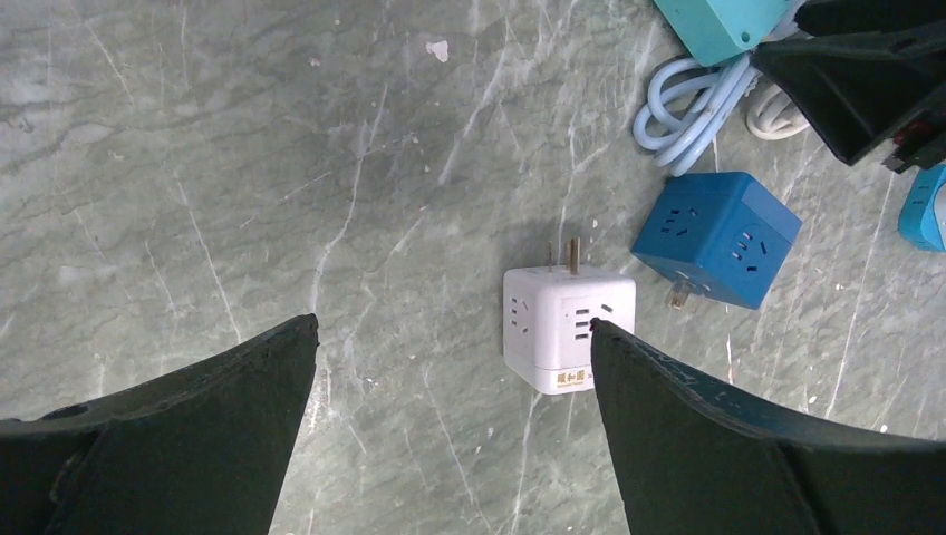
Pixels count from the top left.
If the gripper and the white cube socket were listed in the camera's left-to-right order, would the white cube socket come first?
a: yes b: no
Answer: b
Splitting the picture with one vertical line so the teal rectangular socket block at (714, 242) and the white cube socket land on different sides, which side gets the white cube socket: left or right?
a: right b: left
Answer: b
